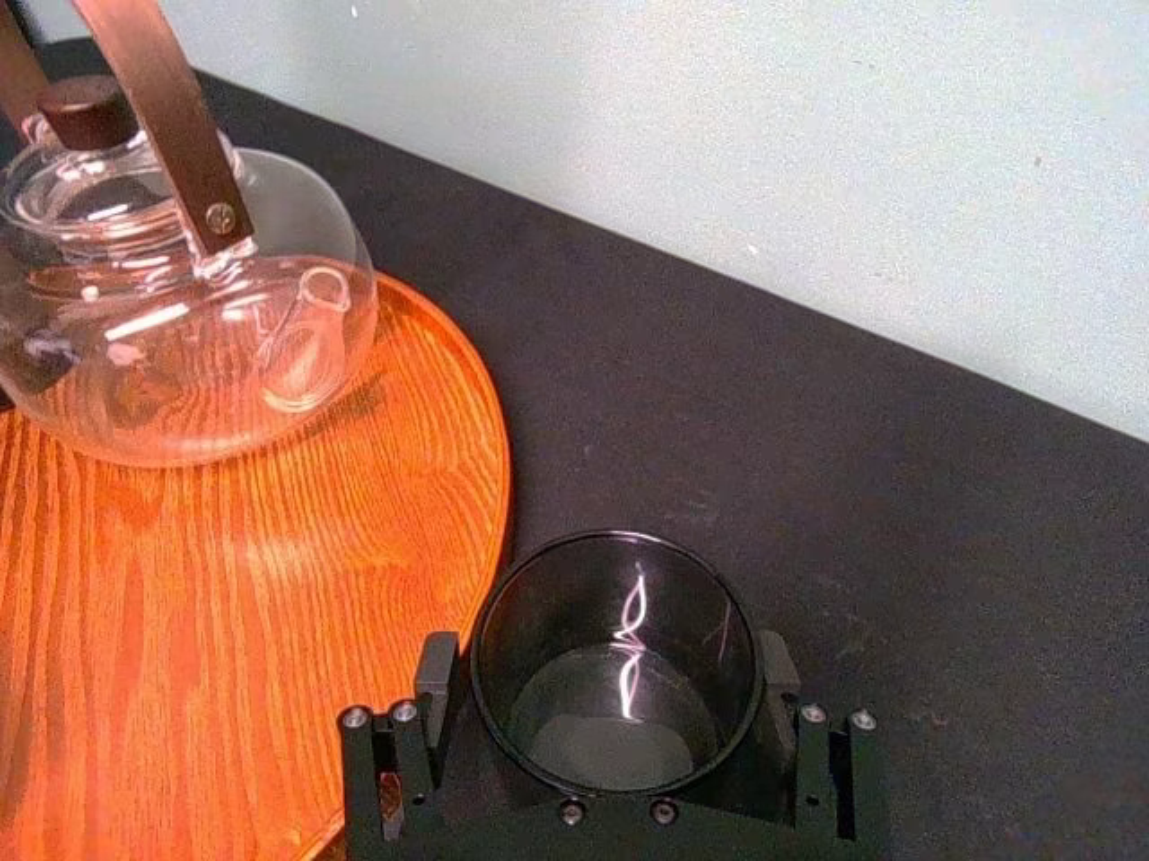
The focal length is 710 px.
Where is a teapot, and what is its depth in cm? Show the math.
Pixel: (189, 304)
Edge pixels: (189, 67), (189, 463)
Apparent span = 463 - 67 = 396 px
Actual span ~ 13.4 cm
Depth = focal length * actual span / apparent span = 710 * 13.4 / 396 = 24.0 cm
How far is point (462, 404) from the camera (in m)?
0.293
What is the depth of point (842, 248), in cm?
31.6
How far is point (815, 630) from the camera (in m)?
0.221
